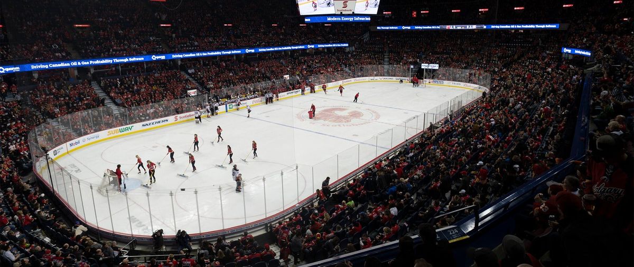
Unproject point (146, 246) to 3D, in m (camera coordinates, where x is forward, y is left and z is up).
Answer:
(12.51, 5.45, -3.60)

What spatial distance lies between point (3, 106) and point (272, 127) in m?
16.4

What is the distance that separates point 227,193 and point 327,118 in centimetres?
1591

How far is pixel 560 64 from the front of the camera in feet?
128

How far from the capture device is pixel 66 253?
1055cm

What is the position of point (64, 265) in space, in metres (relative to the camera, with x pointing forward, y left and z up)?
(9.63, 6.20, -3.24)

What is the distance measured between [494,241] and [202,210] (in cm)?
1139

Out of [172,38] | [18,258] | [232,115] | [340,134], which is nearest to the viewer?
[18,258]

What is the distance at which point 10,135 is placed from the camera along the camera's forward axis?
20.5 m

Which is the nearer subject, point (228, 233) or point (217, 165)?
point (228, 233)

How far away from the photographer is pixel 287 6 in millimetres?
57312

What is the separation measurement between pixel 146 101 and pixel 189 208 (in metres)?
18.9

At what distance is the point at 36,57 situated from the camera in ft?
98.1

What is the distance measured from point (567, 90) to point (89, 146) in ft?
86.2

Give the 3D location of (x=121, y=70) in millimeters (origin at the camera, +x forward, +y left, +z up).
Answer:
(36906, 18404, 5961)

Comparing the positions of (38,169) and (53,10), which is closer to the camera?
(38,169)

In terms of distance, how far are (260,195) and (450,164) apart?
733 cm

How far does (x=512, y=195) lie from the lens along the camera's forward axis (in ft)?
18.5

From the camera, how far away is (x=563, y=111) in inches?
559

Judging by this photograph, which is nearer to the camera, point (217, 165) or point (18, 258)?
point (18, 258)

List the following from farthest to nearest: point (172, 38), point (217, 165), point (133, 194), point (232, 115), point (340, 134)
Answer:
point (172, 38)
point (232, 115)
point (340, 134)
point (217, 165)
point (133, 194)

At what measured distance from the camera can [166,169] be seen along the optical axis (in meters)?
19.5

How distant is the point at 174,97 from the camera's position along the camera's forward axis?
33.3 metres
